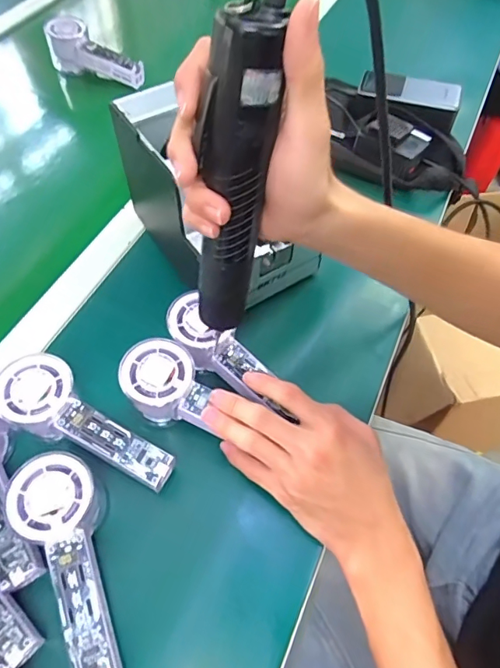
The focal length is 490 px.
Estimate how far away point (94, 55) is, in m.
0.68
